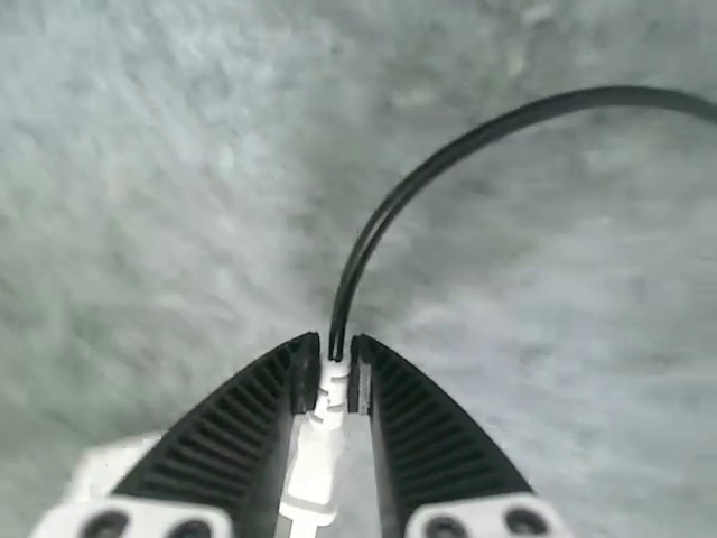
Input: What's the 3D distance the point at 439,197 to the point at 24,318?
[1] 3 inches
[2] 4 inches
Output: [2] 4 inches
Input: When you look at this photo, can you tell me which of the two, the point at 439,197 or the point at 658,387, is positioned farther away from the camera that took it?
[1] the point at 439,197
[2] the point at 658,387
Output: [2] the point at 658,387
Input: quick check: the point at 614,85 or the point at 24,318 closer to cam?
[1] the point at 24,318
[2] the point at 614,85
Output: [2] the point at 614,85
Input: Who's closer to the camera, the point at 208,120 or the point at 518,370?
[1] the point at 518,370
[2] the point at 208,120
Output: [2] the point at 208,120
Input: In this picture, how far from the camera is the point at 446,428?
[1] 4 inches
[2] 2 inches
[3] 1 inch
Output: [1] 4 inches
